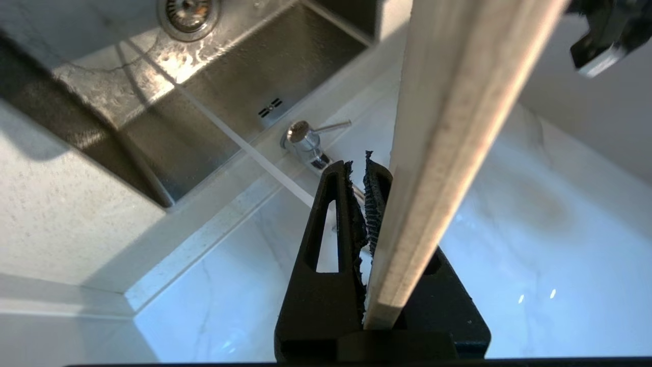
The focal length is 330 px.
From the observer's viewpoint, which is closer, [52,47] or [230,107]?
[52,47]

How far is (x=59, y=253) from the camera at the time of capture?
0.396 m

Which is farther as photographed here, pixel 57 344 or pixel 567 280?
pixel 567 280

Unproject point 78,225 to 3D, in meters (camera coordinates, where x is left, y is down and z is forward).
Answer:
(0.295, 0.049, 0.391)

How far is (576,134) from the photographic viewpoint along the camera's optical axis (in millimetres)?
765

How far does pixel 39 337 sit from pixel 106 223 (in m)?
0.137

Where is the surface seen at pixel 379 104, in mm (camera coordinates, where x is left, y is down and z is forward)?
(-124, -185, 770)

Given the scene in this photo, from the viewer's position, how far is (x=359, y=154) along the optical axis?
686 millimetres

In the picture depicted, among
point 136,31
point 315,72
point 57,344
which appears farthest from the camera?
point 315,72

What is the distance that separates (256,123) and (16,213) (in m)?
0.358

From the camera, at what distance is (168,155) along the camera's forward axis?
59.5 centimetres

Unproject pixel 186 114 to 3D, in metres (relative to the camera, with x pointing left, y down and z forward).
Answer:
(0.272, -0.135, 0.637)

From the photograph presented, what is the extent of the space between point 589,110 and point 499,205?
11.75 inches

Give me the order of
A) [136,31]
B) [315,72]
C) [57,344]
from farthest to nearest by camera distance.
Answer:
[315,72], [136,31], [57,344]

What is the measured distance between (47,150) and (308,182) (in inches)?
16.21

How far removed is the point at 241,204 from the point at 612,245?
0.761 metres

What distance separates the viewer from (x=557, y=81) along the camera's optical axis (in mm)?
695

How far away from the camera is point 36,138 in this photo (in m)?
0.294

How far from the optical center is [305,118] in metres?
0.679

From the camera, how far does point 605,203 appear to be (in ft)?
2.302

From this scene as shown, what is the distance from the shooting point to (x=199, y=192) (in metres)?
0.586

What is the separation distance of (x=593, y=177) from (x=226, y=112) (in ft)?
2.622
